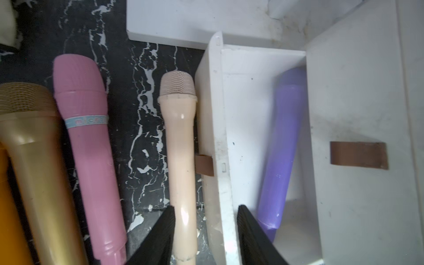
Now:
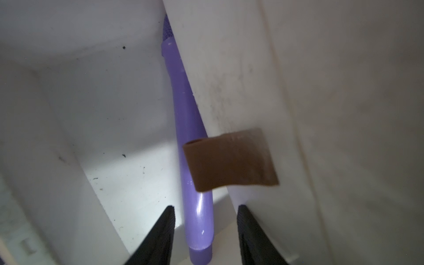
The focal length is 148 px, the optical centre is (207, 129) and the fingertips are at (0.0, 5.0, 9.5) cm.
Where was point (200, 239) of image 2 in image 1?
[274, 219]
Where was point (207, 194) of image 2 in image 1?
[284, 191]
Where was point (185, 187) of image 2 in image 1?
[270, 179]
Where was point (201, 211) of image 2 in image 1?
[280, 199]
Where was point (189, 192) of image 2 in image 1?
[275, 182]
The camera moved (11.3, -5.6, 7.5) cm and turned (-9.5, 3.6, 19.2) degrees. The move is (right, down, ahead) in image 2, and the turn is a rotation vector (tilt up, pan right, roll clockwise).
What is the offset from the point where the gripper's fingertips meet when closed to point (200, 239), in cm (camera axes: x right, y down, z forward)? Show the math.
Same point in image 1: (274, 219)
Lens distortion: small
With the camera's turn undone = (274, 219) rotated by (9.5, -3.6, -19.2) degrees = (279, 164)
Disparity in x = 279 - 200 = 79 px
Pixels from centre = 279 - 207 = 72 px
Depth = (focal length * move right - pixels from centre * move ahead) / disparity = (148 * 11.3 - 72 * 7.5) / 79 = (1672.4 - 540) / 79 = 1132.4 / 79 = 14.3 cm
Right of the camera ≈ -0.7 cm
Down from the camera ≈ 9.9 cm
From the fingertips = (right, down, depth) - fingertips = (-0.7, 9.9, 14.3) - (0.0, 5.0, 9.5) = (-0.7, 4.9, 4.8) cm
Between the fingers? no
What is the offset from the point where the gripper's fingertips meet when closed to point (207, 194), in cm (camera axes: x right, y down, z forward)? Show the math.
Same point in image 1: (284, 191)
Lens distortion: small
With the camera's turn undone = (284, 191) rotated by (9.5, -3.6, -19.2) degrees = (281, 138)
Disparity in x = 281 - 207 = 74 px
Pixels from centre = 281 - 207 = 74 px
Depth = (focal length * move right - pixels from centre * move ahead) / disparity = (148 * 11.3 - 74 * 7.5) / 74 = (1672.4 - 555) / 74 = 1117.4 / 74 = 15.1 cm
Right of the camera ≈ 0.0 cm
Down from the camera ≈ 6.2 cm
From the fingertips = (right, down, depth) - fingertips = (0.0, 6.2, 15.1) - (0.0, 5.0, 9.5) = (0.0, 1.2, 5.6) cm
Between the fingers? no
